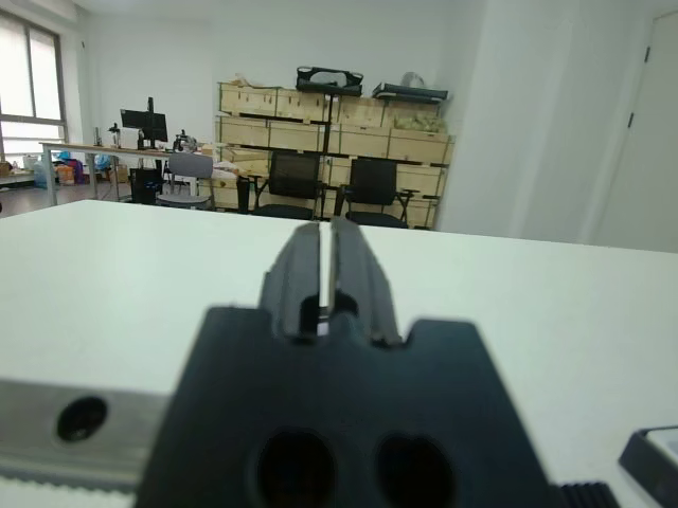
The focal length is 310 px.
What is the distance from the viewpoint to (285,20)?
2735mm

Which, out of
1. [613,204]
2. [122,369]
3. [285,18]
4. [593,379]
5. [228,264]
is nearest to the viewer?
[122,369]

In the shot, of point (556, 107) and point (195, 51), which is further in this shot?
point (195, 51)

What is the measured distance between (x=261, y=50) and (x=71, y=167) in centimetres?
263.6

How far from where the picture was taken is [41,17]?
3028 mm

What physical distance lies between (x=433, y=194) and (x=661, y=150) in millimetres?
1398

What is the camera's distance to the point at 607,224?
2189 mm

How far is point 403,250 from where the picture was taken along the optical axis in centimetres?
49.1

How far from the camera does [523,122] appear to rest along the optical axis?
222.0 centimetres

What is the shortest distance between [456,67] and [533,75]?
1.836 ft

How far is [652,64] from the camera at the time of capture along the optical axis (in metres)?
1.986

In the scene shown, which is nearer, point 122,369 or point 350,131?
point 122,369

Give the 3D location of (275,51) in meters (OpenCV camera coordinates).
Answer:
(-0.399, -1.838, 2.805)

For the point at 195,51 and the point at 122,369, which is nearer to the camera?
the point at 122,369

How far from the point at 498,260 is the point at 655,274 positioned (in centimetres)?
27.8

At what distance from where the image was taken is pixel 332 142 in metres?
2.534

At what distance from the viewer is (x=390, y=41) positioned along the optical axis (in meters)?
2.739

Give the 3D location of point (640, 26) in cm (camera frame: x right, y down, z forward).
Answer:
(220.7, -158.0, 200.4)

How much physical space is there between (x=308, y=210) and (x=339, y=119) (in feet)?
2.778

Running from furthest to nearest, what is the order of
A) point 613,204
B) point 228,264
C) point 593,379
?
point 613,204, point 228,264, point 593,379

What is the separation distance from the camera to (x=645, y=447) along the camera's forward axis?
0.442ft

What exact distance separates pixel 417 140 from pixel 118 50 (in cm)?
328.4

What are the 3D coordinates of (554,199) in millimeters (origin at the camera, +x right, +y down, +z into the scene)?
(1725, -413, 2294)
